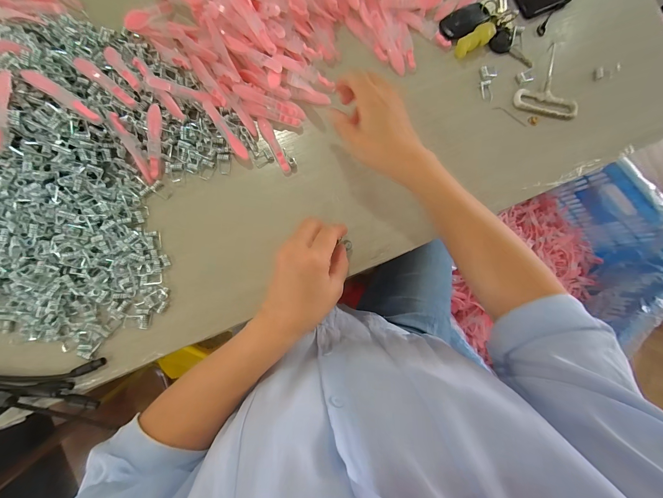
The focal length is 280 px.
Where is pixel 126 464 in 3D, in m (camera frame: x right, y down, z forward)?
(-0.170, 0.179, 0.232)

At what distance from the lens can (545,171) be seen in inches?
13.97

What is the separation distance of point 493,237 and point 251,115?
0.983 feet

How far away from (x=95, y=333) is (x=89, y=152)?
201 mm

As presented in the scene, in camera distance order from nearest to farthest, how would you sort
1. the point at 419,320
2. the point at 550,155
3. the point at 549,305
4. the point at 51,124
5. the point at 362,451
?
the point at 362,451 < the point at 549,305 < the point at 51,124 < the point at 550,155 < the point at 419,320

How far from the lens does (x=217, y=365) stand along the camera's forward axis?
0.260 meters

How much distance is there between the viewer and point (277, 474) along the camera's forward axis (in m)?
0.185

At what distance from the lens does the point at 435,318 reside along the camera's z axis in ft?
1.611

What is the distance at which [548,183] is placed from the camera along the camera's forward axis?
348 millimetres

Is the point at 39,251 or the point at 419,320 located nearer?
the point at 39,251

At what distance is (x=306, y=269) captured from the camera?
0.807 feet

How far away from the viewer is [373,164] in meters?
0.280

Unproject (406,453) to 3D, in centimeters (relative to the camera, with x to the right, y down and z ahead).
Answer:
(5.3, 14.4, 19.6)

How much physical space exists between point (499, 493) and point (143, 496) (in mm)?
254

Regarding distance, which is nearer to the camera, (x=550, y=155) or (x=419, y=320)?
(x=550, y=155)

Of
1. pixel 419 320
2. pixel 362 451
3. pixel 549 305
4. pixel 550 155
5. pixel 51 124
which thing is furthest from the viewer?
pixel 419 320

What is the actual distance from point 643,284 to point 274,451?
1.044m

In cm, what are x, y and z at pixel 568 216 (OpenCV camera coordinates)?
(80.5, -10.9, 95.0)

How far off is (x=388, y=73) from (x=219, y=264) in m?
0.319

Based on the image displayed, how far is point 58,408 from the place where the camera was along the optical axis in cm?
32.5

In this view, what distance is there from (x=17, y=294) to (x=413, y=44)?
0.540 metres

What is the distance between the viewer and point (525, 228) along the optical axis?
831mm

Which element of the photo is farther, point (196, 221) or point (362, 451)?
point (196, 221)
